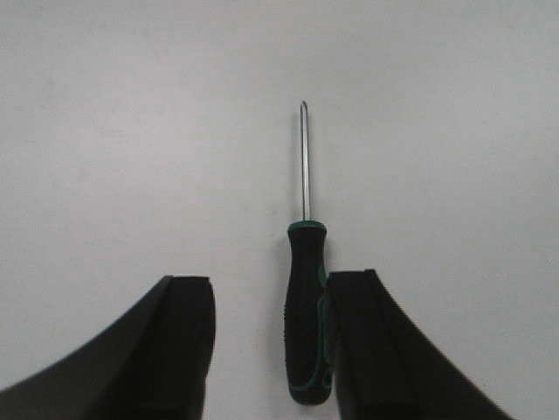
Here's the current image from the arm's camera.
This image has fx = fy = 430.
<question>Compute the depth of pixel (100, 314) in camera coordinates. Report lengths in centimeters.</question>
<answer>Approximately 28.8 centimeters</answer>
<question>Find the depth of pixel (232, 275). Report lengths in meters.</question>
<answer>Approximately 0.296 meters</answer>
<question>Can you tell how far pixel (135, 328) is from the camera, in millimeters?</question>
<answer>Approximately 83 millimeters</answer>
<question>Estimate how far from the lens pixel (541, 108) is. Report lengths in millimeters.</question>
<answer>Approximately 338 millimeters</answer>
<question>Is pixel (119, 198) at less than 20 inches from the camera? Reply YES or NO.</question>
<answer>YES</answer>
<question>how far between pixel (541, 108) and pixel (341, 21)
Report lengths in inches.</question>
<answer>Approximately 6.8 inches</answer>
